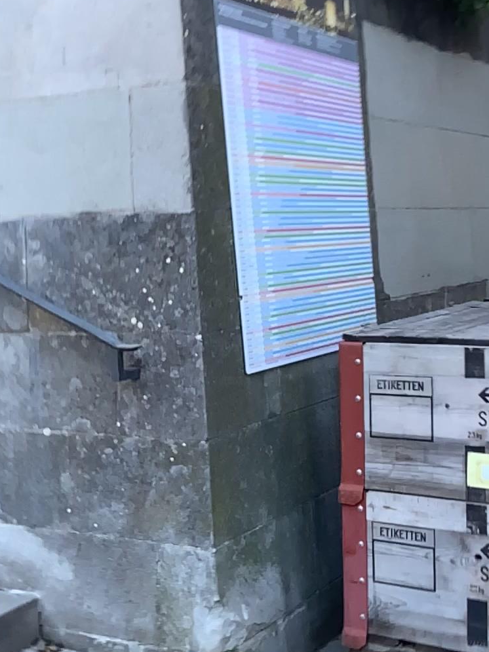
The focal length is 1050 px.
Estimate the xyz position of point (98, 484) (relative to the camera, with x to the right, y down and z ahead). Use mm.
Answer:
(-390, 423, 2784)

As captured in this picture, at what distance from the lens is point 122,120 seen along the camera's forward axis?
8.83 ft

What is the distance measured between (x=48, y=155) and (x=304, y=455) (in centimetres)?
108

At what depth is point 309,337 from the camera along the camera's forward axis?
10.0 feet

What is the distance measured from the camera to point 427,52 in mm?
4120

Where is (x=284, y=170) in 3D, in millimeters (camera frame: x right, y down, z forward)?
(116, -447, 3027)

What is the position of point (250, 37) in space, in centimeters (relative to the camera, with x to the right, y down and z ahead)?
(2, -80, 291)

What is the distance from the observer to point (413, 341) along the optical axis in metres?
2.74

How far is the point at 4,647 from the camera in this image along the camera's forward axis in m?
2.72

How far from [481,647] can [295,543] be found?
21.9 inches

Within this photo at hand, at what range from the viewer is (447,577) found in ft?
8.83

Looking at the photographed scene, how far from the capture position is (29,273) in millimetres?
2847

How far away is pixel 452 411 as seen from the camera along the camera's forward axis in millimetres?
2650

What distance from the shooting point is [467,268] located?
4447 millimetres
